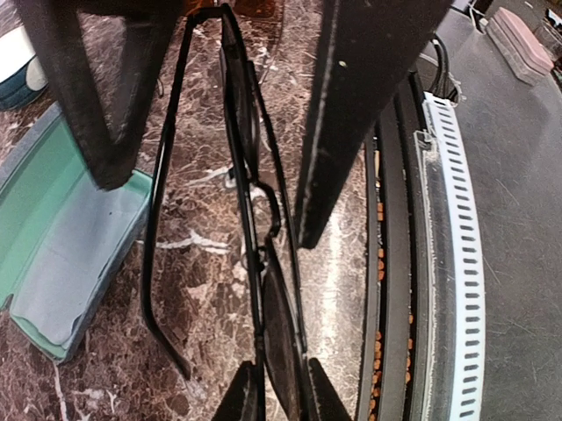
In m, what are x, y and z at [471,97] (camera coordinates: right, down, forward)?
(0.270, -0.155, 0.330)

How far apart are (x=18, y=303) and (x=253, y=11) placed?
1.319ft

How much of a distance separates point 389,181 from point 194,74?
0.223m

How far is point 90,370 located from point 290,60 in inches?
13.91

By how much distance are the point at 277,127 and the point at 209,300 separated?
0.530ft

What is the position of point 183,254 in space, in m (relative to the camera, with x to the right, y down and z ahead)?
(-0.067, 0.032, 0.216)

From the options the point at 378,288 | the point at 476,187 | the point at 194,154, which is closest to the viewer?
the point at 378,288

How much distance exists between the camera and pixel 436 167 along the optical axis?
0.891 feet

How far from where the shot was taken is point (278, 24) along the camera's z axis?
0.335 meters

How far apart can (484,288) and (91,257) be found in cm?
34.0

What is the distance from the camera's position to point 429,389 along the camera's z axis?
0.189m

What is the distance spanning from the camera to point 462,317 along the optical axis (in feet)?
0.711

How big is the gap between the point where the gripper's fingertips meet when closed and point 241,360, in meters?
0.114

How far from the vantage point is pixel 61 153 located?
17.8cm

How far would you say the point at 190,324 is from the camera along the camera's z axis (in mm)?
198

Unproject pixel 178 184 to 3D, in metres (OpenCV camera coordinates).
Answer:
(-0.077, -0.022, 0.236)

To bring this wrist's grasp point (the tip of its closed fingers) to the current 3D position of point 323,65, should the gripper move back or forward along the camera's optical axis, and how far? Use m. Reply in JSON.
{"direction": "back", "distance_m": 0.047}

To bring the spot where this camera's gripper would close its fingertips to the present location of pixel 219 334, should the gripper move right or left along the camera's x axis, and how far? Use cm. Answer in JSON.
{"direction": "left", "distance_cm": 4.0}

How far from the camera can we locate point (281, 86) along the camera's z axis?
0.290m

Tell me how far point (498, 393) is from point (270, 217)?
27.2 cm

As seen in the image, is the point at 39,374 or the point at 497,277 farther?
the point at 497,277

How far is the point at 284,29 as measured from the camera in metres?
0.333

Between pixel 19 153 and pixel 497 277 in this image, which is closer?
pixel 19 153

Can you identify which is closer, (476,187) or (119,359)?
(119,359)

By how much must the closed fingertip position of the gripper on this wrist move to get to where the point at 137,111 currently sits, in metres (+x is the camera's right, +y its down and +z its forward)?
(-0.050, -0.089, 0.002)

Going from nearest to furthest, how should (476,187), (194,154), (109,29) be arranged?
(194,154) → (476,187) → (109,29)

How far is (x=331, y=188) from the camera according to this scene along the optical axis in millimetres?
62
